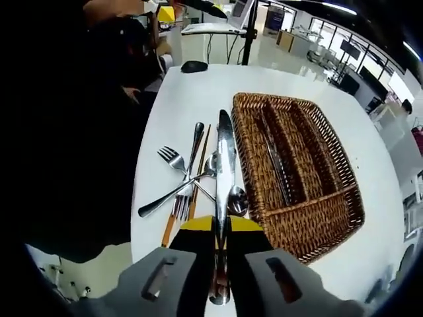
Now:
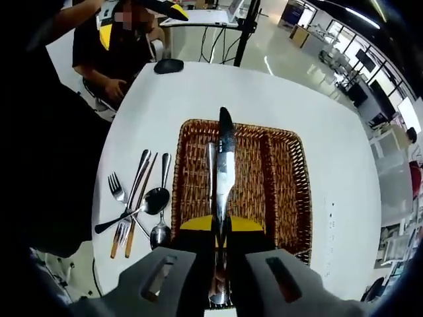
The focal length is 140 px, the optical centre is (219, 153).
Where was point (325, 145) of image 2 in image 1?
[334, 117]
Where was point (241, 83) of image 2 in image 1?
[259, 77]
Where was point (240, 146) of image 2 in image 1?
[278, 116]
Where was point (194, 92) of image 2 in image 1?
[225, 83]
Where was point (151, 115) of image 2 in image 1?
[193, 99]
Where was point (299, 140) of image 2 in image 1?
[318, 108]
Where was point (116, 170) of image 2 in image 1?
[167, 145]
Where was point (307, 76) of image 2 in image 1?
hidden
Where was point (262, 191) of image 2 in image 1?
[305, 145]
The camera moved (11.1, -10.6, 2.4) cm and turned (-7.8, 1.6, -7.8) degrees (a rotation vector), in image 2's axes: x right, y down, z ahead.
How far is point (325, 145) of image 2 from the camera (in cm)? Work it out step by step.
Match in image 1: (334, 117)
Lens distortion: too large to triangulate
Estimated depth ≈ 36.1 cm
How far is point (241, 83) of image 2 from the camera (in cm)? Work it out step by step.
Match in image 1: (259, 77)
Lens distortion: too large to triangulate
Estimated depth ≈ 39.4 cm
